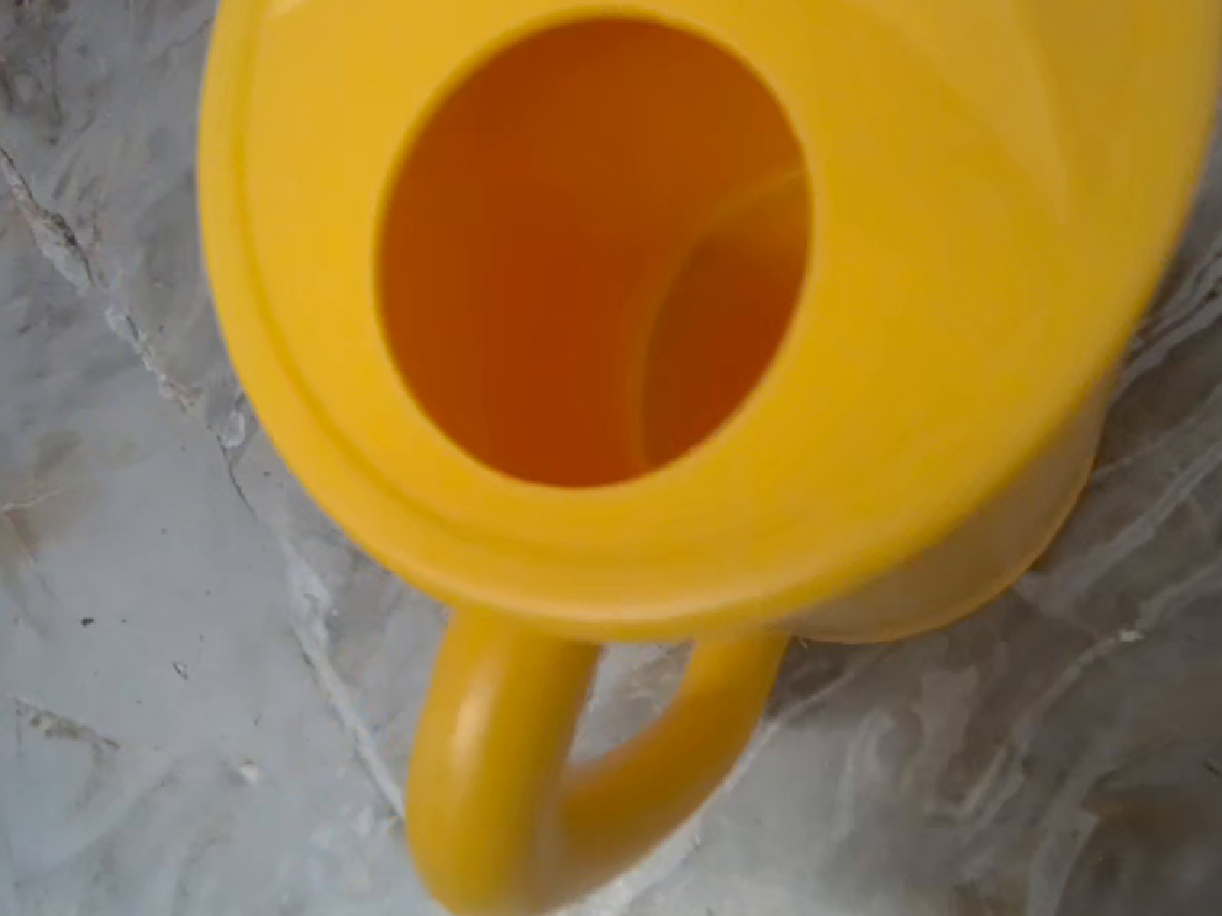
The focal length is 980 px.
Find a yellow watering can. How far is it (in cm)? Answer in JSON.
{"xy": [718, 45], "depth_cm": 8.3}
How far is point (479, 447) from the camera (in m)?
0.090
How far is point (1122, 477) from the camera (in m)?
0.182
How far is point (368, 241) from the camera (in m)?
0.090
